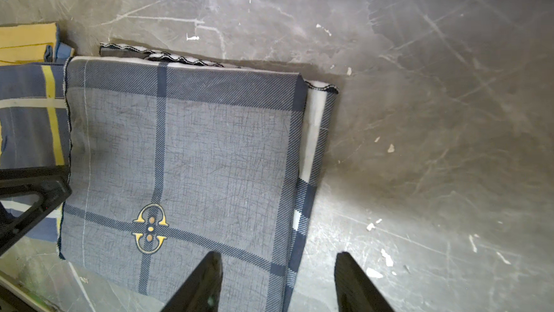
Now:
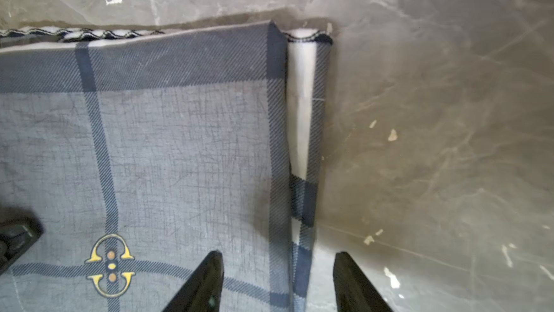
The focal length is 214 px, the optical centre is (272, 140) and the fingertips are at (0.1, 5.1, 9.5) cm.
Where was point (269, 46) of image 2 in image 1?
[296, 90]
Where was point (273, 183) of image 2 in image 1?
[285, 182]
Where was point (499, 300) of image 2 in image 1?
[468, 278]
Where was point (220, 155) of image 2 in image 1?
[249, 156]
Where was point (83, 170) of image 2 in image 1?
[145, 152]
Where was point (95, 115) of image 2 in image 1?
[161, 114]
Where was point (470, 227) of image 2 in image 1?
[446, 219]
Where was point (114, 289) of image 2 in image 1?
[149, 248]
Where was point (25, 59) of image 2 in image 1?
[121, 68]
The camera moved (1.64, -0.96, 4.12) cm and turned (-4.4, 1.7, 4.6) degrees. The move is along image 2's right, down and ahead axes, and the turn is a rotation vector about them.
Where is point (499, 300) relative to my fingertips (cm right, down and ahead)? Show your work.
Same point in image 1: (468, 278)
Lens distortion: small
With the camera's turn undone = (468, 278) rotated by (4.4, -1.7, -4.6) degrees = (458, 238)
Disparity in y = 238 - 300 = -62 px
Pixels from centre = 238 - 140 = 98 px
Depth = (focal length × move down - pixels from centre × move ahead) / disparity = (214 × (-0.96) - 98 × 4.12) / (-62) = (-205.44 - 403.76) / (-62) = -609.2 / (-62) = 9.8 cm
Right of the camera ≈ 10.5 cm
Down from the camera ≈ 6.9 cm
From the fingertips = (right, down, depth) - fingertips = (10.5, 6.9, 9.8) - (0.1, 5.1, 9.5) = (10.4, 1.8, 0.3) cm
Between the fingers? no
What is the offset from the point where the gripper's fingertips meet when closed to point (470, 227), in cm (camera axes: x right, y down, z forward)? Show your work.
Same point in image 1: (446, 219)
Lens distortion: small
With the camera's turn undone = (446, 219) rotated by (4.4, -1.7, -4.6) degrees = (437, 186)
Disparity in y = 186 - 227 = -41 px
Pixels from centre = 186 - 140 = 46 px
Depth = (focal length × move down - pixels from centre × move ahead) / disparity = (214 × (-0.96) - 46 × 4.12) / (-41) = (-205.44 - 189.52) / (-41) = -394.96 / (-41) = 9.6 cm
Right of the camera ≈ 8.9 cm
Down from the camera ≈ 3.6 cm
From the fingertips = (right, down, depth) - fingertips = (8.9, 3.6, 9.6) - (0.1, 5.1, 9.5) = (8.8, -1.5, 0.1) cm
Between the fingers? no
